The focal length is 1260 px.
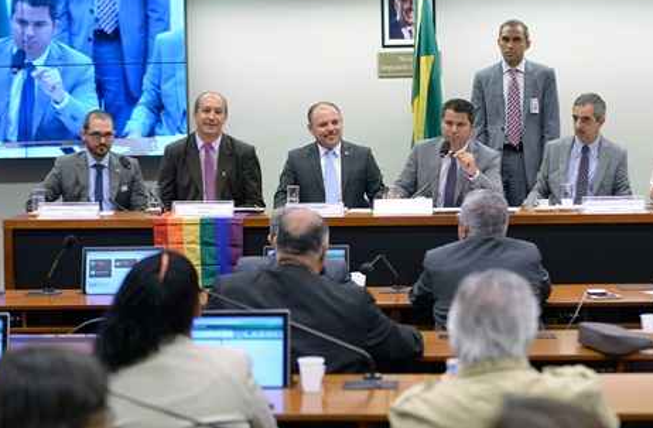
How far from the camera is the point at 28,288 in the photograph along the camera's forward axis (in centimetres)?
723

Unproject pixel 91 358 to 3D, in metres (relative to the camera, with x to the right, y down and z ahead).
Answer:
(-0.38, 0.23, 2.03)

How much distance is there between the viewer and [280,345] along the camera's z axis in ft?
13.2

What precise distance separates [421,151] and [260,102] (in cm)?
230

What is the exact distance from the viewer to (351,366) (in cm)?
428

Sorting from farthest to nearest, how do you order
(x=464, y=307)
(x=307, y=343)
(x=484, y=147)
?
(x=484, y=147) → (x=307, y=343) → (x=464, y=307)

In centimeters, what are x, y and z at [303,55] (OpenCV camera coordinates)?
(-18, -122, 972)

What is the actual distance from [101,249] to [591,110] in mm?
3292

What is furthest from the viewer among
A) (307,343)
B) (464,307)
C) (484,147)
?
(484,147)

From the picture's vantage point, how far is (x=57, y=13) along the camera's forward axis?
9481 millimetres

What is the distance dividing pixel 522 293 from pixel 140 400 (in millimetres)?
965

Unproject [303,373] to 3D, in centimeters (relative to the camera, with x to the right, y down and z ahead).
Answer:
(-7, 49, 389)

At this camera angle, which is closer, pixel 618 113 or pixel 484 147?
pixel 484 147

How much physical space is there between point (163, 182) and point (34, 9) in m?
2.30

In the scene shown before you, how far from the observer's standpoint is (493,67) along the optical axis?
29.2 ft

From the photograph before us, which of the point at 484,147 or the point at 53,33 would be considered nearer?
the point at 484,147

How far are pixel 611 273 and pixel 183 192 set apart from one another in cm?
270

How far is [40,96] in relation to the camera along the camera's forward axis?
951 centimetres

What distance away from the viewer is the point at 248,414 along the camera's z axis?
3155 millimetres

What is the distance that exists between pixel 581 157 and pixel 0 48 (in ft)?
14.6

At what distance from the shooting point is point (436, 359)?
4.51m

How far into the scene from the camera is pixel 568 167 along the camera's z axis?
7.98 m
